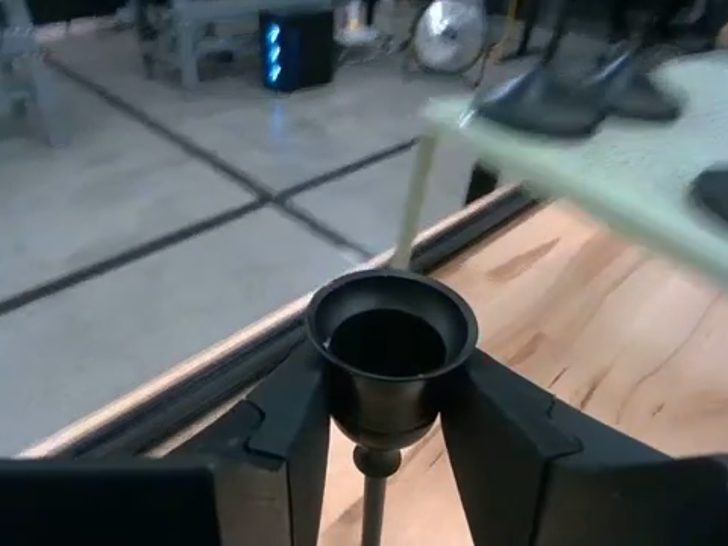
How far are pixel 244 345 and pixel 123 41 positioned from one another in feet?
15.986

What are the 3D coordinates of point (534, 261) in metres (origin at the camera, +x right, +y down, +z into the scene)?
(0.154, -0.010, 0.453)

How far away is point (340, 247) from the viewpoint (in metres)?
1.937

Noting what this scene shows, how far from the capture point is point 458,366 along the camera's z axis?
0.089 m

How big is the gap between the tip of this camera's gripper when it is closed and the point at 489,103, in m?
0.197

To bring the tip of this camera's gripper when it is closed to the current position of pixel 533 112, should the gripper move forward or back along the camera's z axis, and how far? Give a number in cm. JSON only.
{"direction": "forward", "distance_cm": 14.4}

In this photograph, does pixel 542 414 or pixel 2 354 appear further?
pixel 2 354

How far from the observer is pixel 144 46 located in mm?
3372

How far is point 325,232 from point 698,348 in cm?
170.6

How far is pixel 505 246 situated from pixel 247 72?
3768mm

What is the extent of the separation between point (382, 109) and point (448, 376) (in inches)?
132.18

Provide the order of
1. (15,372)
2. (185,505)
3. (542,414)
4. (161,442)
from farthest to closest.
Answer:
(15,372) → (161,442) → (542,414) → (185,505)

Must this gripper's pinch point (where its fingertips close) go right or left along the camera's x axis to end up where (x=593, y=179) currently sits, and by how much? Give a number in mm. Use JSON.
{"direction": "right", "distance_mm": 96}

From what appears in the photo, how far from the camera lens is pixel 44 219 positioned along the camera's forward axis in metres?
1.944

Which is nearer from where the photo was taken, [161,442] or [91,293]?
[161,442]

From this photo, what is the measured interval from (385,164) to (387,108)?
0.878 metres

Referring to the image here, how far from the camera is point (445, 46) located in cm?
349.6

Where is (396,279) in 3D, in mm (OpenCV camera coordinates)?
(7, 1, 106)

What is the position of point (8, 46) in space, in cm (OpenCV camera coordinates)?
(-172.2, -109.9, 228.6)

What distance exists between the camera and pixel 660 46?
3742 mm

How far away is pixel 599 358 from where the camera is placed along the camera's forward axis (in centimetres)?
35.8

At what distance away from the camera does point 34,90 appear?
2.454 metres

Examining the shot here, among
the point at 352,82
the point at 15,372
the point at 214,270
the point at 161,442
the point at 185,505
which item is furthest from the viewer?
the point at 352,82

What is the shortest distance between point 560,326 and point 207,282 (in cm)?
149.8

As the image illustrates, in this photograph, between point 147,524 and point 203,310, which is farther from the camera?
point 203,310

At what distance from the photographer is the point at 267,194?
2.234 meters

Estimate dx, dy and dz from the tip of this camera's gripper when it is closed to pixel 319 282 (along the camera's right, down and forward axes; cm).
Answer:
(-16.7, 1.5, 164.7)
